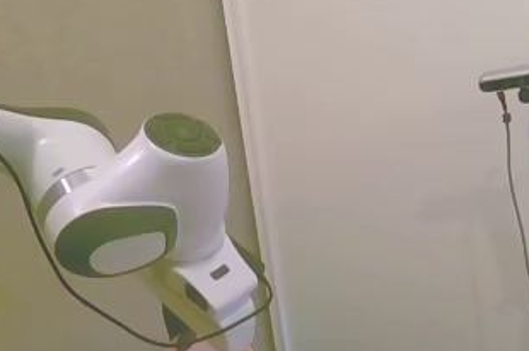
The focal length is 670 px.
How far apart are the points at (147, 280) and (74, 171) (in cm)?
21.6
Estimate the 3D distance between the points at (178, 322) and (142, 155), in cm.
27.5
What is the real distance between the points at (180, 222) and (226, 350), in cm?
17.2
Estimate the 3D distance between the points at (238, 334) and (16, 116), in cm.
30.4
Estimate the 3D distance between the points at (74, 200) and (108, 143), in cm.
9.3
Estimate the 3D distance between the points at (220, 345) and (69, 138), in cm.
26.8
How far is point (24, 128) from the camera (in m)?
0.612
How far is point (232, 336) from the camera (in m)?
0.715
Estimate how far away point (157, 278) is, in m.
0.706
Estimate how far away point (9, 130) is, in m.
0.600
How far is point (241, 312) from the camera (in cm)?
71.2
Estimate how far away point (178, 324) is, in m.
0.811
